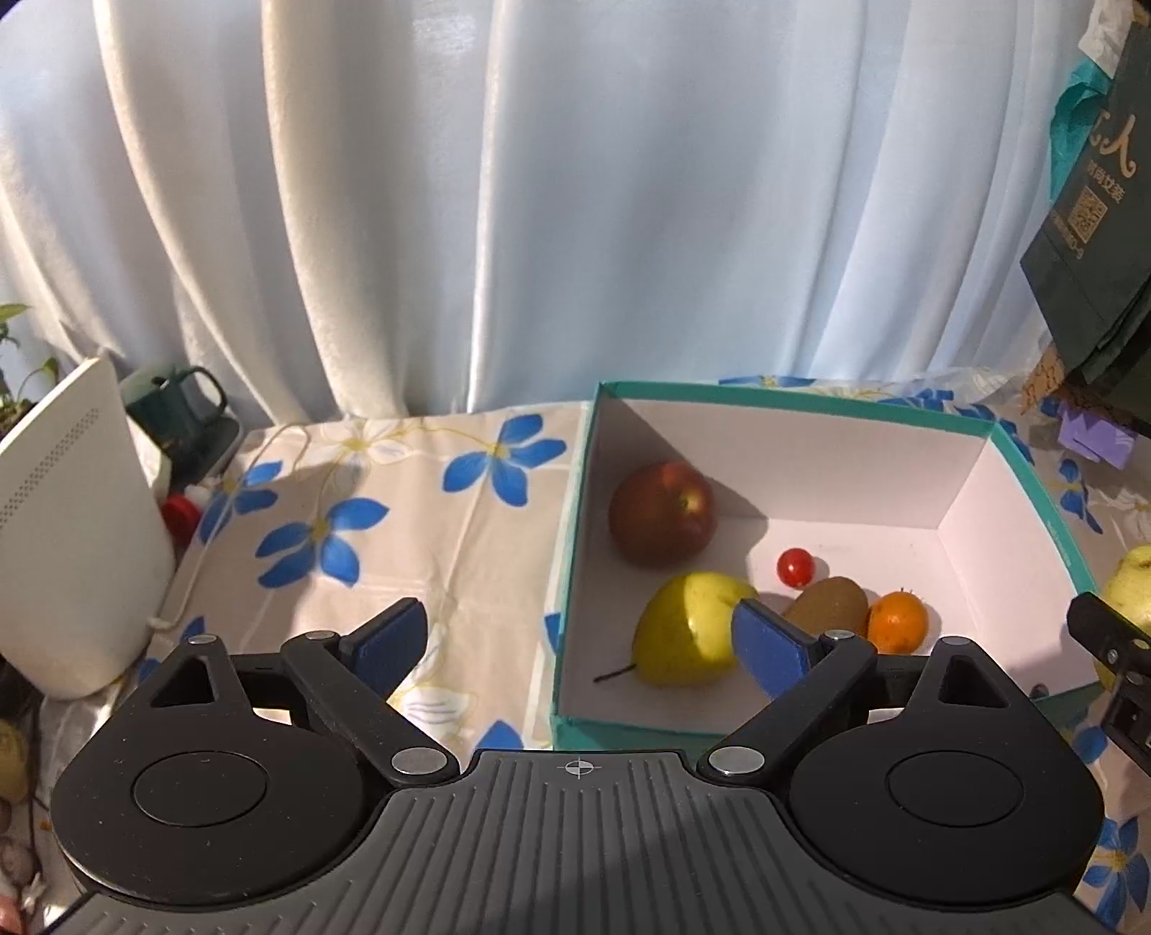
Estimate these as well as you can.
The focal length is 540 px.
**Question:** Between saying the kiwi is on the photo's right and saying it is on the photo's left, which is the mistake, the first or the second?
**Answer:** The second

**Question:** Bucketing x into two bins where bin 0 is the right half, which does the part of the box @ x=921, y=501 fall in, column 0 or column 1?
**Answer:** Column 0

